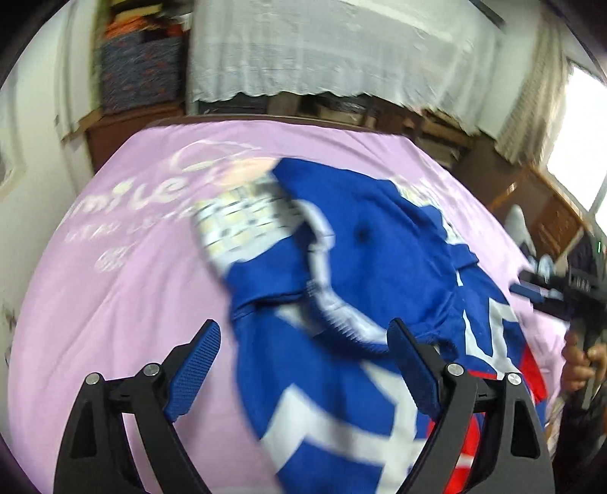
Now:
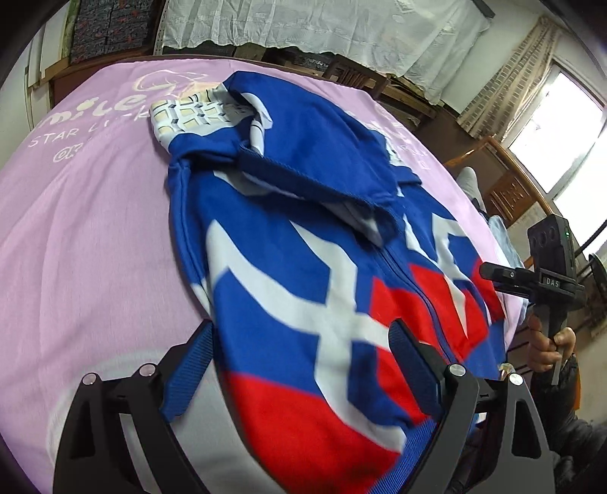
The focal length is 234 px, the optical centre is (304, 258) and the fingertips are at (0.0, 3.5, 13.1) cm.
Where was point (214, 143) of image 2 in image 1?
[275, 279]
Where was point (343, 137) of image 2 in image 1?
[402, 231]
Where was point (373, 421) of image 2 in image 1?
out of view
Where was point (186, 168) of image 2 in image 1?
[250, 315]
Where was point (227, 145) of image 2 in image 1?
[289, 277]
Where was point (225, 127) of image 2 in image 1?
[282, 239]
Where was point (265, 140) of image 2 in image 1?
[330, 263]
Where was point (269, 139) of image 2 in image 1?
[334, 258]
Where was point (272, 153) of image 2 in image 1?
[337, 280]
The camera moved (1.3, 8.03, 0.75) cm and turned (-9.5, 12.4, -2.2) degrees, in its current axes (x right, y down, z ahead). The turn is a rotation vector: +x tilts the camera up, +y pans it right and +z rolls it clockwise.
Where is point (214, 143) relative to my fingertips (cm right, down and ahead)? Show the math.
Same point in image 1: (275, 279)
Lens distortion: too large to triangulate
Estimated depth: about 16.5 cm
Right of the camera: about -7.4 cm
Down from the camera: about -9.4 cm
Offset = (right, down, depth) - fingertips = (-7.4, -9.4, 16.5) - (0.0, 3.5, 13.1) = (-7.4, -12.9, 3.4) cm
If I closed now, would that point be between the fingertips? no
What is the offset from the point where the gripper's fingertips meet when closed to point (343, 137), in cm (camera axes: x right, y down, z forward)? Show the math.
Same point in image 1: (402, 231)
Lens distortion: too large to triangulate
Estimated depth: about 26.4 cm
Right of the camera: about 4.9 cm
Down from the camera: about -15.2 cm
Offset = (right, down, depth) - fingertips = (4.9, -15.2, 26.4) - (0.0, 3.5, 13.1) = (4.9, -18.7, 13.3) cm
If I closed now, would that point be between the fingertips? no
